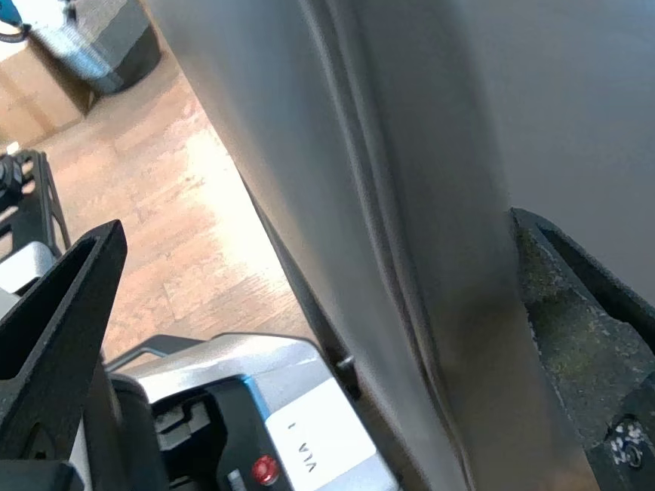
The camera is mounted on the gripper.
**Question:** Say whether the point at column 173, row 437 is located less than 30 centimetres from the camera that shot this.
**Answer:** No.

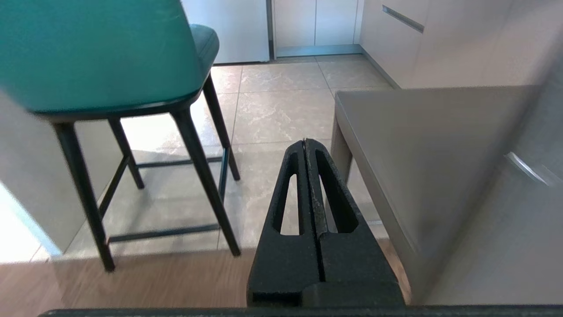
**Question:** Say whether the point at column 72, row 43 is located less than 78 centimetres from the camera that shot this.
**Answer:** Yes.

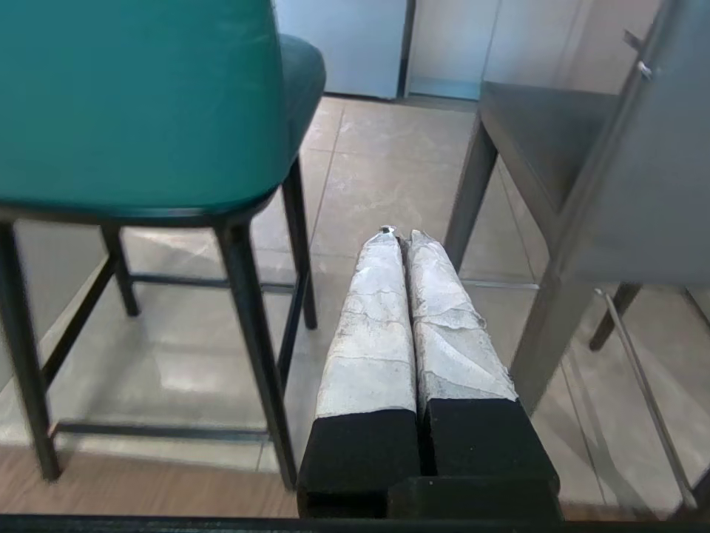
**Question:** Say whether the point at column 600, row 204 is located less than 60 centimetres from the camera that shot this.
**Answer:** Yes.

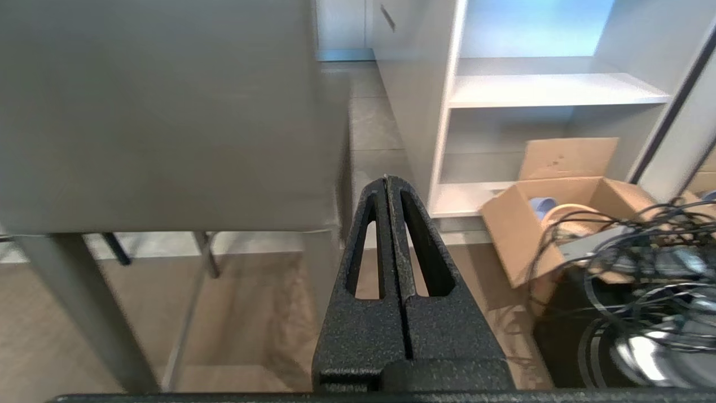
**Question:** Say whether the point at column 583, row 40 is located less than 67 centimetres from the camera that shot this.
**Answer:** No.

